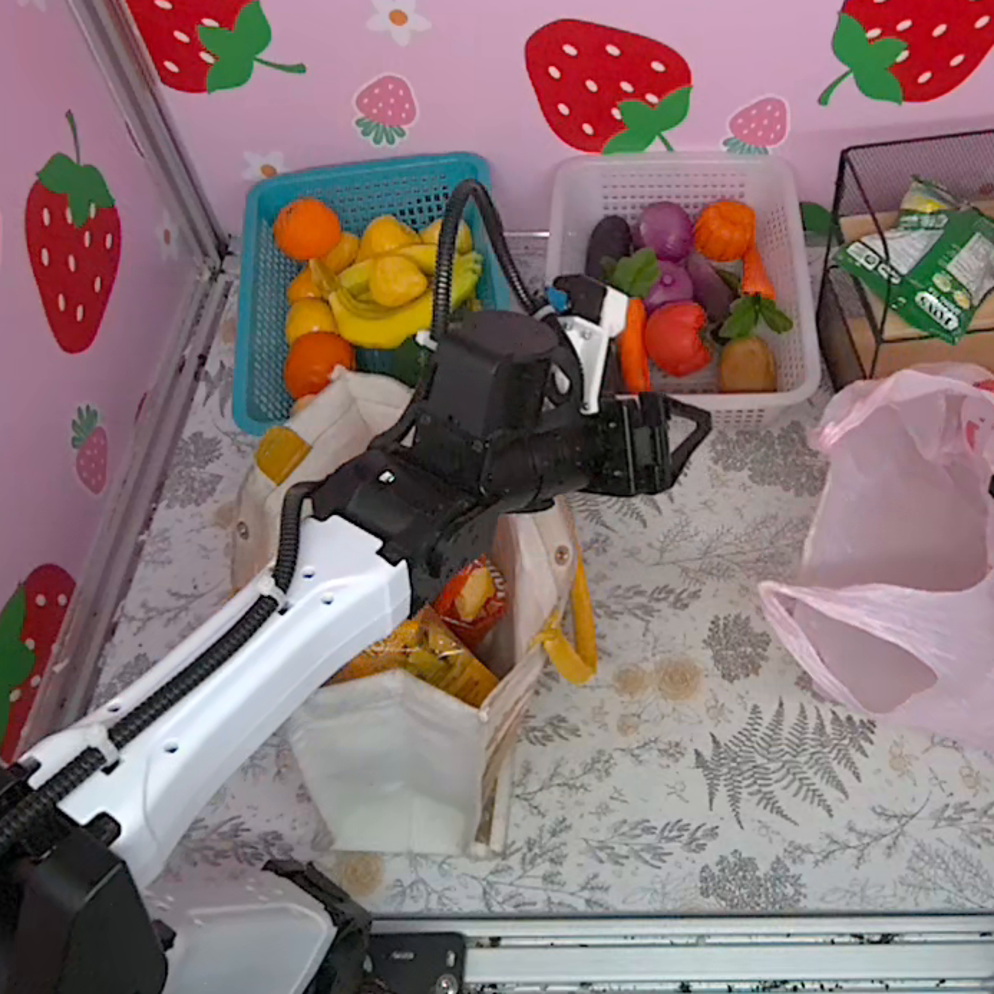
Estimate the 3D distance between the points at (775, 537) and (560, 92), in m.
0.523
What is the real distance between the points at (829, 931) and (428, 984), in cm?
29.7
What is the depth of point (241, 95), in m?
1.121
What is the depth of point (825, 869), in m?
0.812
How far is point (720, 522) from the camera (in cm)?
100.8
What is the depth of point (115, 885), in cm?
40.0
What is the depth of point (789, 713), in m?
0.887
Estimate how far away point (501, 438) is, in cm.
60.5
